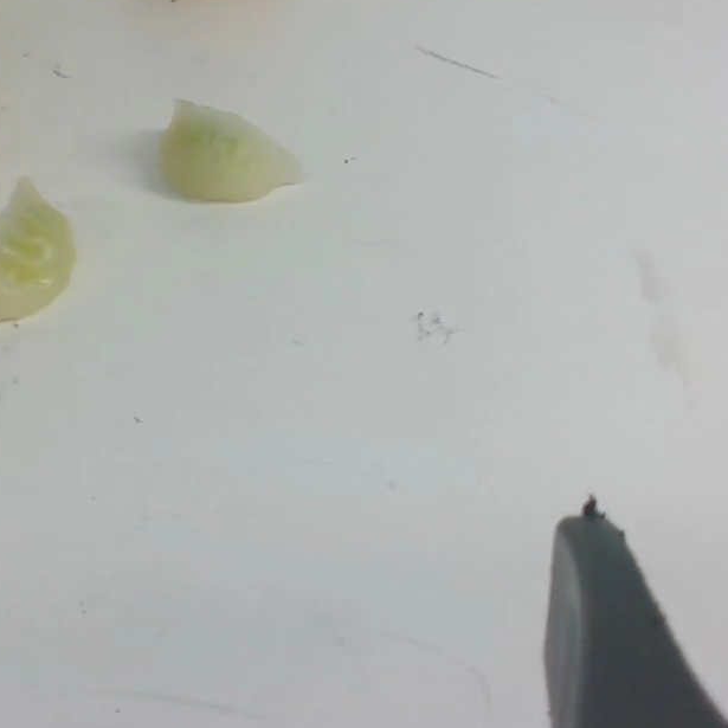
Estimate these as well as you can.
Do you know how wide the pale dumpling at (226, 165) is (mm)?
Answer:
29
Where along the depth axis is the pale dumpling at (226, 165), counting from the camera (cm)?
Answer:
36.2
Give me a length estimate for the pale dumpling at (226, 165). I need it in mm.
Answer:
50
